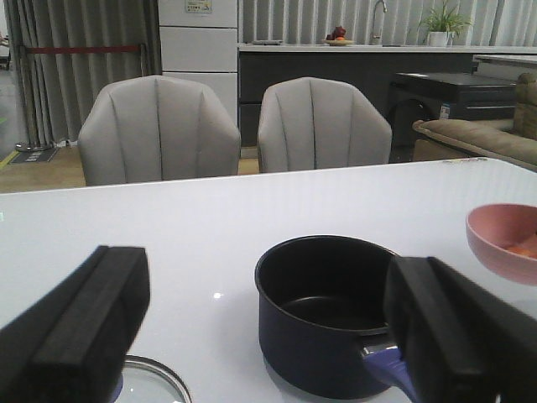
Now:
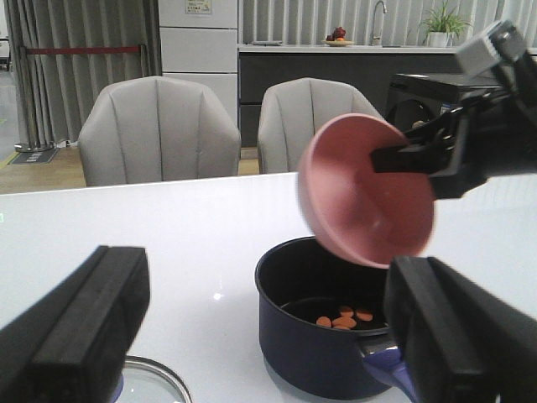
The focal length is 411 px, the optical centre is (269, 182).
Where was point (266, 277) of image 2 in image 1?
[266, 276]
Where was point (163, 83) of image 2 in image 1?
[162, 82]
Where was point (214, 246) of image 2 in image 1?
[214, 245]
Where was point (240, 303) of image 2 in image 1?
[239, 302]
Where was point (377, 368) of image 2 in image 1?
[377, 368]
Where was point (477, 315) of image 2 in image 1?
on the gripper
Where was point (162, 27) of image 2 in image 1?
[162, 26]
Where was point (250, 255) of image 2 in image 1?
[251, 255]
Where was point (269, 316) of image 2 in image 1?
[269, 316]
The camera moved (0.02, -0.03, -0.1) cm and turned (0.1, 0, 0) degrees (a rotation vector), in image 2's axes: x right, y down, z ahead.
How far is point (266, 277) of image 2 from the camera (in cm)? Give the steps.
Same point in image 1: (266, 276)
Lens distortion: small
Corrected for the turn = (266, 276) rotated by (-0.1, 0, 0) degrees = (266, 277)
Shift in x = 266 - 266 = 0 px, too small to triangulate
Depth by eye ≈ 46.0 cm
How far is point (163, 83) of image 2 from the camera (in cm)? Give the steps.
Same point in image 1: (162, 82)
Lens distortion: small
Corrected for the turn = (162, 82) rotated by (-0.1, 0, 0) degrees = (162, 83)
Shift in x = 162 - 163 = -1 px, too small to triangulate
Depth by eye ≈ 135.2 cm
